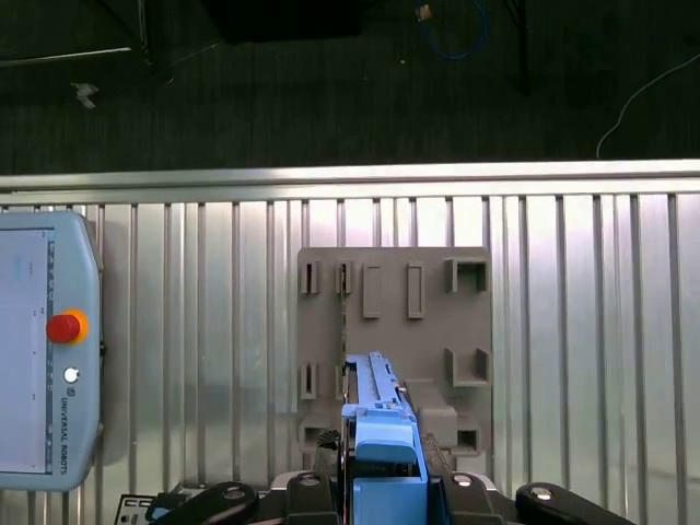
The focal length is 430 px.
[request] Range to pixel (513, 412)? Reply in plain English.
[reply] Its depth is about 18 inches.
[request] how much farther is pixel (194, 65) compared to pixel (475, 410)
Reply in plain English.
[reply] 36 inches.
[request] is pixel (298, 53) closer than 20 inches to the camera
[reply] no
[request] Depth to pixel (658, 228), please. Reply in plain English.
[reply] 18 inches or so.
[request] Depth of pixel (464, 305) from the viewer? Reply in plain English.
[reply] Roughly 18 inches from the viewpoint.
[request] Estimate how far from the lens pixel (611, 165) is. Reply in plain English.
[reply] It's roughly 18 inches from the lens.
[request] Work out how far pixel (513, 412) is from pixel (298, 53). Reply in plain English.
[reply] I get 50 inches.
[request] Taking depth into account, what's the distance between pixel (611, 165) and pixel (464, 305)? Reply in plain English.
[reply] Just about 9 inches.
